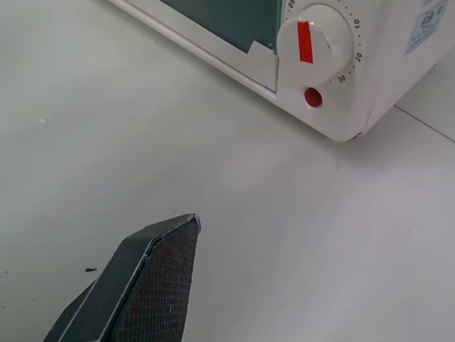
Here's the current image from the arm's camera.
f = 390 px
**Tell me the width of the knob in the real world.**
About 4.3 cm, judging by the image.

**Tell me the distance between the camera and the small red light located at x=312, y=96.**
That's 22.9 cm.

**In three-dimensional space, how far apart are the small red light located at x=312, y=96 and the knob located at x=316, y=42?**
Just about 4.1 cm.

**What depth would a depth sensor at the camera report for the knob?**
The depth is 19.2 cm.

